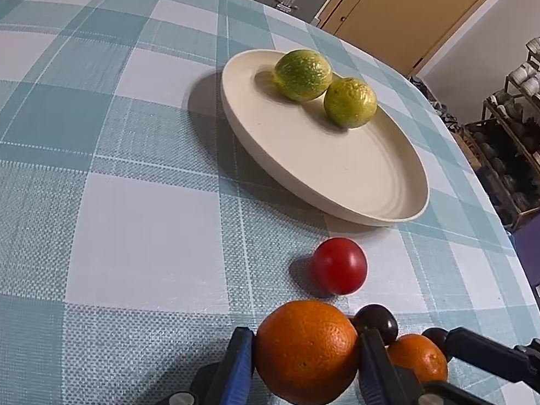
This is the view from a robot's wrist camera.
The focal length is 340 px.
- Does the plate or the red tomato sit farther from the camera?
= plate
- Please work out how wide the red tomato is. Give it in metres. Just the number.
= 0.03
- What's the camera depth reading for the green-yellow fruit at (301, 74)? Give it in metres. Just the number.
= 0.29
- If you measured straight from the red tomato at (338, 261) to the green-yellow fruit at (301, 74) with a ruler, what would you get? Give it in metres. Just the number.
= 0.19
